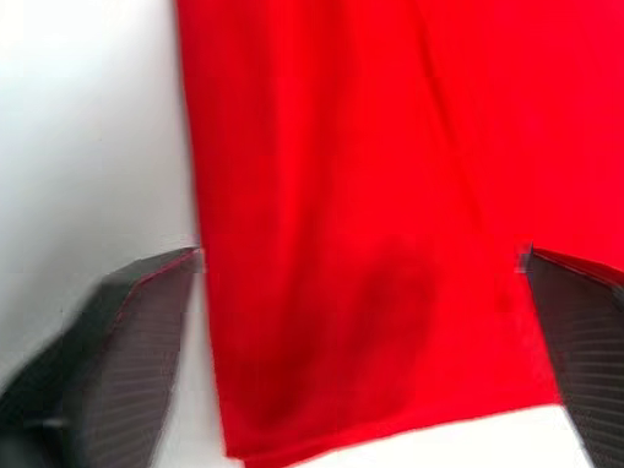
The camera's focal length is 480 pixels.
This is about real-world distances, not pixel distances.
Euclidean the spot at column 448, row 205–the spot at column 220, row 445 = 83 millimetres
the spot at column 220, row 445 camera depth = 108 millimetres
the spot at column 59, row 75 depth value = 123 millimetres
nearest to cam (the spot at column 174, row 275|the spot at column 52, row 118) = the spot at column 174, row 275
the spot at column 153, row 213 range from camera = 121 millimetres
the spot at column 222, row 136 depth (from camera) = 126 millimetres
the spot at column 448, row 205 depth (from camera) = 133 millimetres
